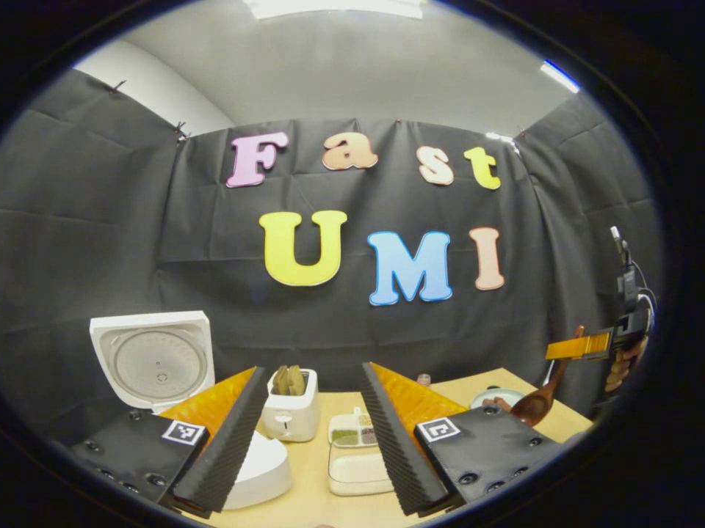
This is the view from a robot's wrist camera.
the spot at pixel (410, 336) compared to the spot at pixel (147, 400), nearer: The spot at pixel (147, 400)
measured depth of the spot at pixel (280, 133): 992 mm
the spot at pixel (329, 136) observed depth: 1021 mm
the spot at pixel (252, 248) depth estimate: 904 mm
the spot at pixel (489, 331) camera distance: 933 mm
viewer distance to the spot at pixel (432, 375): 901 mm
